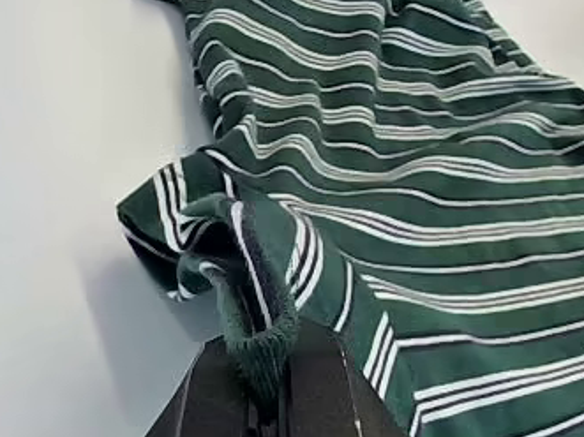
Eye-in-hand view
Depth estimate for point 461,413, please. Measure in centimeters. Number only. Answer: 18.3
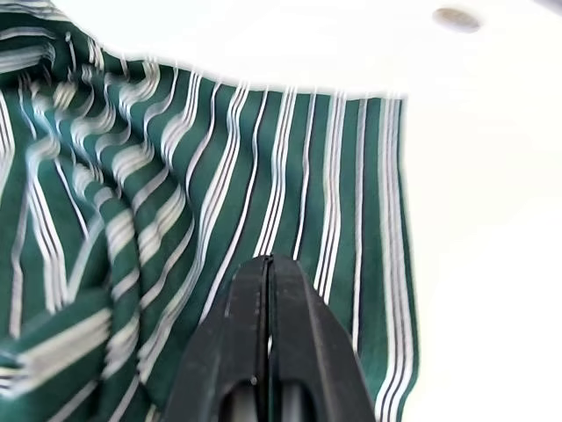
Depth estimate for point 356,203, please. Measure in centimeters. Number only. Answer: 17.1
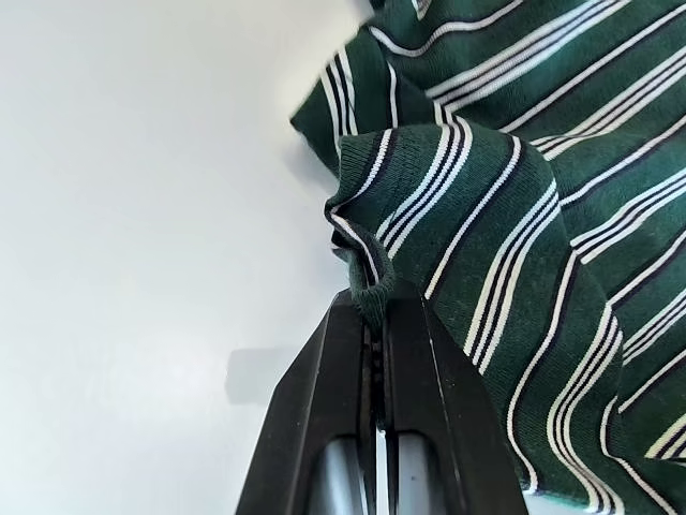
Depth estimate for point 228,330, please. Measure in centimeters. Number only. Answer: 12.7
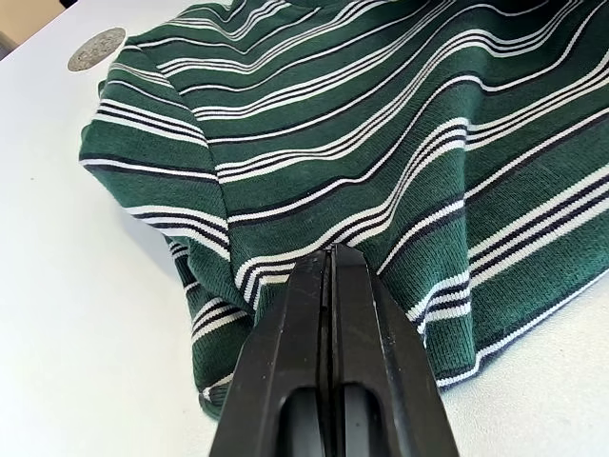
Depth estimate for point 338,50, please. Measure in centimeters. Number only. Answer: 16.2
